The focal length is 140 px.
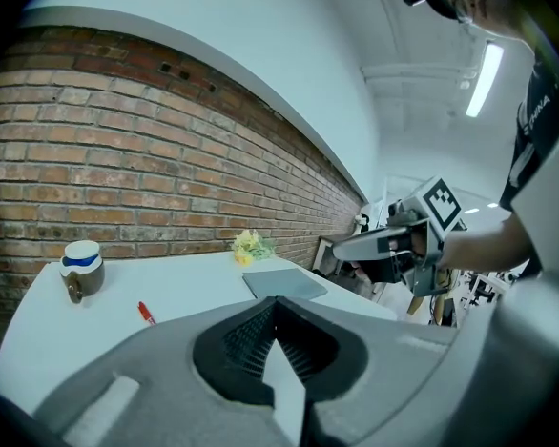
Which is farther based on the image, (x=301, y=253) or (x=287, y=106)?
(x=301, y=253)

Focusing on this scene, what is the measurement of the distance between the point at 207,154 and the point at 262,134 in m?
0.30

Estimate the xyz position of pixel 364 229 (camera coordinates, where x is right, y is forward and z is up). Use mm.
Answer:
(1475, 2291, -95)

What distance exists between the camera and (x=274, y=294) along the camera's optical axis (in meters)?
0.35

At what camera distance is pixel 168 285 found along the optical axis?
26.6 centimetres

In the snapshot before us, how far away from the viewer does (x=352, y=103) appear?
1054 mm

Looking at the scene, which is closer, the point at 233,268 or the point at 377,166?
the point at 233,268

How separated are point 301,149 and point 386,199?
3.40m

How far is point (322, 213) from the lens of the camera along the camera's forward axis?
1.37 meters

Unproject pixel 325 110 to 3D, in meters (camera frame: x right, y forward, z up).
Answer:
(0.296, 0.758, 0.720)

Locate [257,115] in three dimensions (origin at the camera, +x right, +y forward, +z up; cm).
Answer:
(-10.4, 59.1, 51.4)

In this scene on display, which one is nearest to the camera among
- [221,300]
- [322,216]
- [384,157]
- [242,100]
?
[221,300]

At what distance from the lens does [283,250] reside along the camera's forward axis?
3.373 ft

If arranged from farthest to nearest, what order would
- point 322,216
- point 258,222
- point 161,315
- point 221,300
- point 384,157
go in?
point 384,157 > point 322,216 > point 258,222 > point 221,300 > point 161,315

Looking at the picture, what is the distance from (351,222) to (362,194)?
51.3cm

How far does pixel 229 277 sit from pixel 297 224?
763 mm

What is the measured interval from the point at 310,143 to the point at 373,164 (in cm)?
193.4

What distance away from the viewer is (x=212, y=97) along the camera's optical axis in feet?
1.39

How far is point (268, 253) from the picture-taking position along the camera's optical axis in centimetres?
56.1

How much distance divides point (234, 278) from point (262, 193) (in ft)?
1.60

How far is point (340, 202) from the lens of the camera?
5.507ft

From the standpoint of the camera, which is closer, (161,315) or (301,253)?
(161,315)

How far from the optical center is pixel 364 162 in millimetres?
1696
